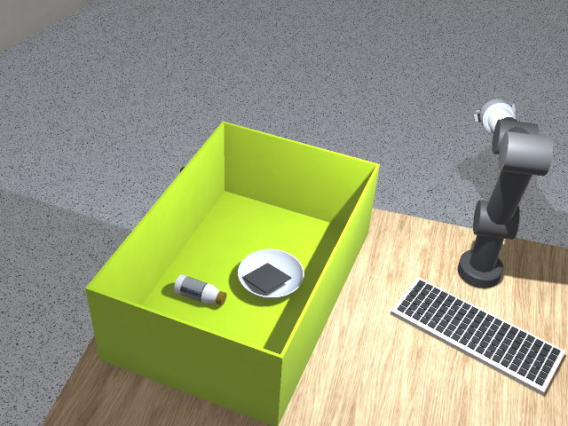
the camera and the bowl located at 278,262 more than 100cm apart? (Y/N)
Y
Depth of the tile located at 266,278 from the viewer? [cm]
169cm
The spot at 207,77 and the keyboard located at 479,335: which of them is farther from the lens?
the spot at 207,77
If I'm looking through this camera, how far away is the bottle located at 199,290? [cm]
164cm
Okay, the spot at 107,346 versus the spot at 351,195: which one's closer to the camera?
the spot at 107,346
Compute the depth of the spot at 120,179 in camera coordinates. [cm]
327cm
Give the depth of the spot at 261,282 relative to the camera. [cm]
168cm
